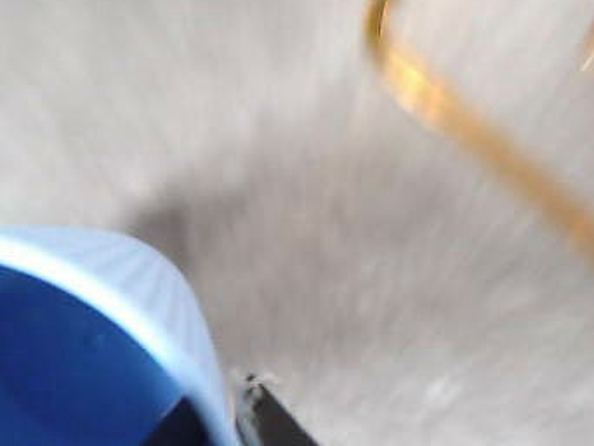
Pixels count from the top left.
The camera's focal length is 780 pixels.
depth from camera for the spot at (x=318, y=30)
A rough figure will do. 9 in
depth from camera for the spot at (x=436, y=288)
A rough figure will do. 9 in
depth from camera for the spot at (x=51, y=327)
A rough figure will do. 8 in
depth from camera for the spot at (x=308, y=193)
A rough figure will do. 9 in
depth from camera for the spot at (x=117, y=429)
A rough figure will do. 8 in
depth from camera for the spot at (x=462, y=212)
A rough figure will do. 9 in
